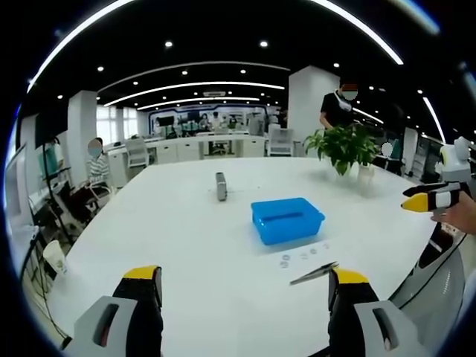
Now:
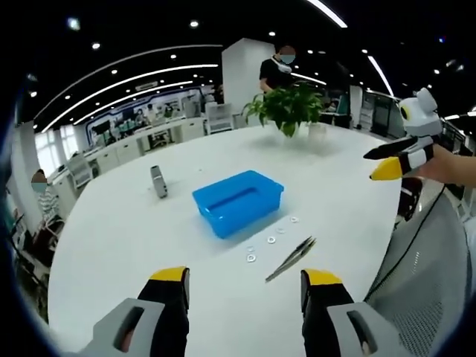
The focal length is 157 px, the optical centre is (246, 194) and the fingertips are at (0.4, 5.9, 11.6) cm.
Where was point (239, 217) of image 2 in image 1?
[284, 233]
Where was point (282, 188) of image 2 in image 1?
[324, 218]
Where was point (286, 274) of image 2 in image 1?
[307, 284]
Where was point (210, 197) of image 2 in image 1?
[265, 211]
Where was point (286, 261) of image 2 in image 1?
[310, 274]
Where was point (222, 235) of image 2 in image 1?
[267, 243]
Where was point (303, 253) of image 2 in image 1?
[325, 272]
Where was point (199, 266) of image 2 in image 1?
[240, 263]
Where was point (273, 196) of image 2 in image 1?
[314, 223]
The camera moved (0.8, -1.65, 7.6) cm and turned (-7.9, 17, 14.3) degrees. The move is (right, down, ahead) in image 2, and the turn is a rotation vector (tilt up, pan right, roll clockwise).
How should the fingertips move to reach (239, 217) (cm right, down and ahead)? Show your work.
Match in image 1: (284, 233)
Lens distortion: too large to triangulate
Depth ≈ 28.7 cm
Right of the camera ≈ -1.4 cm
Down from the camera ≈ 4.3 cm
Offset = (right, down, depth) − fingertips = (-1.4, 4.3, 28.7) − (0.4, 5.9, 11.6) = (-1.8, -1.6, 17.1) cm
If I closed now, would that point be between the fingertips? no
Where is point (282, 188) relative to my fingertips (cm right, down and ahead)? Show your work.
Match in image 1: (324, 218)
Lens distortion: small
Corrected for the turn = (324, 218) rotated by (7.9, -17, -14.3) degrees = (273, 182)
Disparity in x = 273 − 282 = -9 px, too small to triangulate
Depth ≈ 33.0 cm
Right of the camera = (x − centre x) × depth ÷ focal length = (282 − 246) × 33.0 ÷ 157 = 7.6 cm
Down from the camera = (y − centre y) × depth ÷ focal length = (188 − 194) × 33.0 ÷ 157 = -1.3 cm
Offset = (right, down, depth) − fingertips = (7.6, -1.3, 33.0) − (0.4, 5.9, 11.6) = (7.2, -7.2, 21.4) cm
If I closed now, would that point be between the fingertips? no
